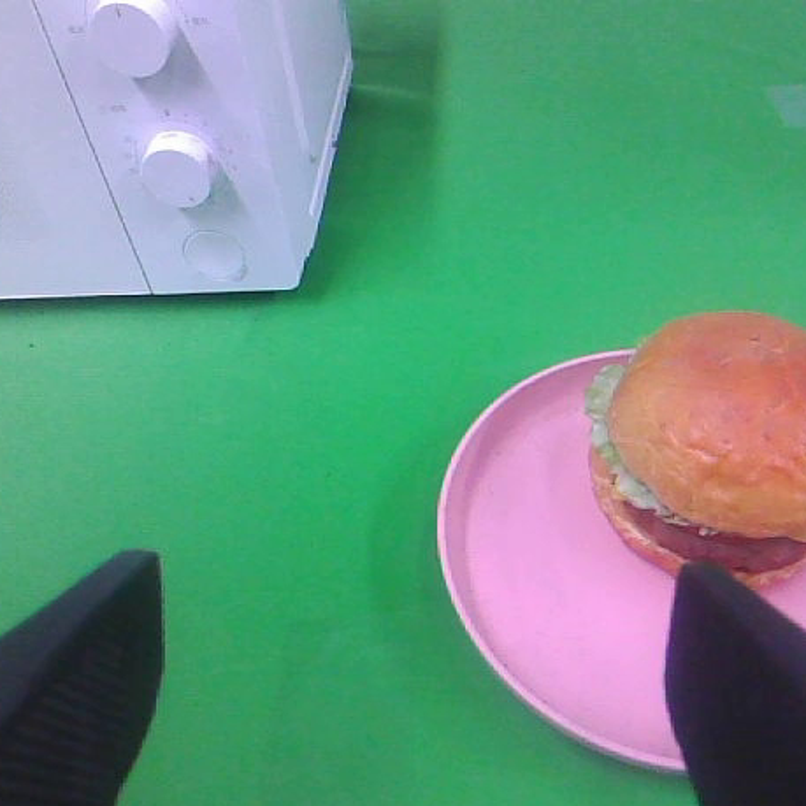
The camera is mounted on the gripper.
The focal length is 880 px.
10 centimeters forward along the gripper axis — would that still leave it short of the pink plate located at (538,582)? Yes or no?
Yes

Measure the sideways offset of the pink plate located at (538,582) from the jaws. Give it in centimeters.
5.5 centimeters right

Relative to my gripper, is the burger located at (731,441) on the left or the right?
Right

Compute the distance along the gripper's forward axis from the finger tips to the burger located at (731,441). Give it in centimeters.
About 18.7 centimeters

